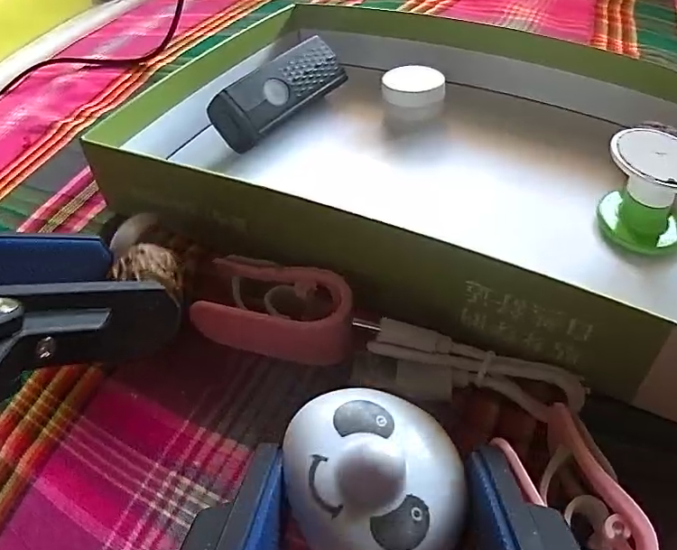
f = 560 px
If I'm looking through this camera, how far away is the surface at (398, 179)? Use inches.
Around 8.1 in.
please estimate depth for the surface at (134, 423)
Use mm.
146 mm or so.
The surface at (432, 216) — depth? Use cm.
It's about 18.9 cm away.
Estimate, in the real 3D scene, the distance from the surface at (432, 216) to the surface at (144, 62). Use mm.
Looks like 246 mm.
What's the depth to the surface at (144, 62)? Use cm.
The camera is 33.3 cm from the surface at (144, 62).
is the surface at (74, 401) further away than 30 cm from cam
no
